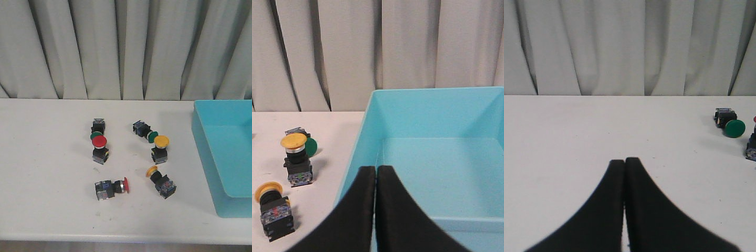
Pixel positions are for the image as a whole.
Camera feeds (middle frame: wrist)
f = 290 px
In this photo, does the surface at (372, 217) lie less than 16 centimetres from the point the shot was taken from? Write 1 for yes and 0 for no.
1
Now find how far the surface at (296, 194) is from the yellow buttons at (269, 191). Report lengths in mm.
51
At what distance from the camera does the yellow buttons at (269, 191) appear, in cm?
41.3
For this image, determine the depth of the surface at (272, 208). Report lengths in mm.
388
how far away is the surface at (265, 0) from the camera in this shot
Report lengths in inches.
23.5
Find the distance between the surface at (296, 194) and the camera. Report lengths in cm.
45.5
